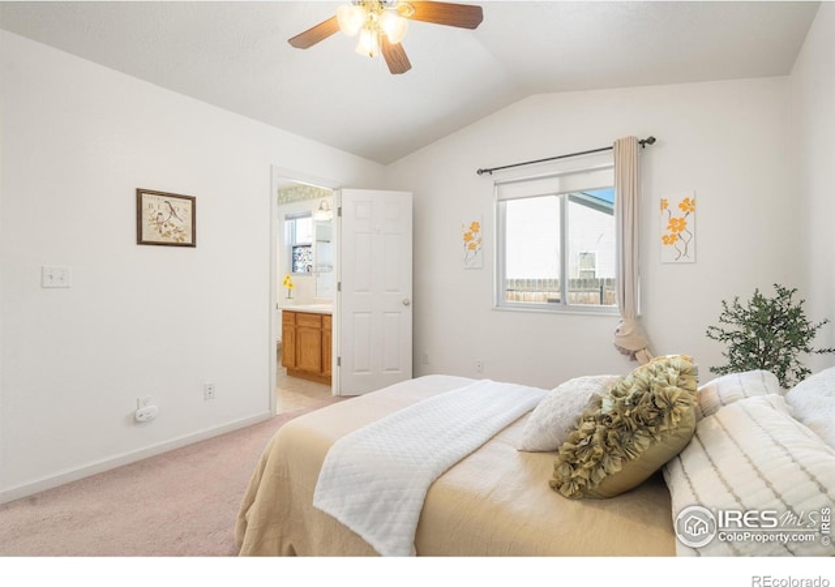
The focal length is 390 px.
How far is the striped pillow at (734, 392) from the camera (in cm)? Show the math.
Edge pixels: (698, 402), (776, 377)
True size ≈ 25.7 cm
Size in pixels = √((776 - 698)² + (402 - 377)²) = 82 px
Distance from the camera = focal length · true size / size in pixels = 390 · 25.7 / 82 = 122.2 cm
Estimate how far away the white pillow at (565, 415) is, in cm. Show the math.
Edge pixels: (517, 448), (619, 377)
True size ≈ 42.6 cm
Size in pixels = √((619 - 517)² + (448 - 377)²) = 124 px
Distance from the camera = focal length · true size / size in pixels = 390 · 42.6 / 124 = 134.0 cm
